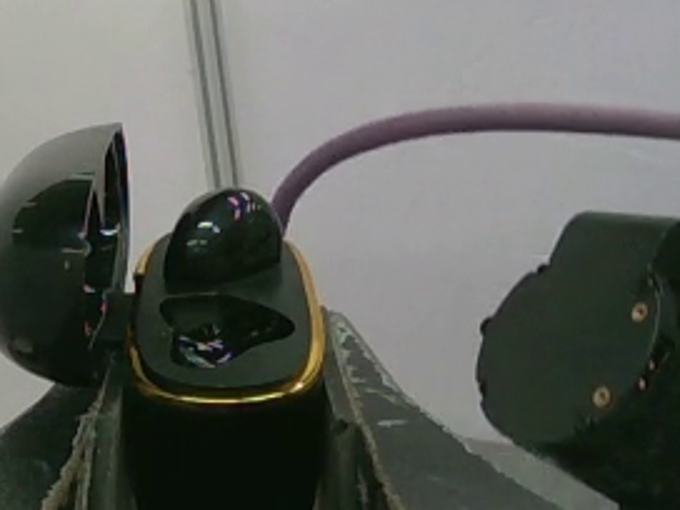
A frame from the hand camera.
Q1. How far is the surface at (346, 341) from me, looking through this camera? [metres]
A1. 0.137 metres

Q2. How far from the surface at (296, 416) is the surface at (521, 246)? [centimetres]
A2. 80.4 centimetres

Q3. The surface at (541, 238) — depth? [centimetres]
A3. 89.6 centimetres

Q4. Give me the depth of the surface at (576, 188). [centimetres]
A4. 86.8 centimetres

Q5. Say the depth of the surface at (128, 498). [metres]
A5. 0.108 metres

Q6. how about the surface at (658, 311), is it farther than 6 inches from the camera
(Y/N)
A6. Y

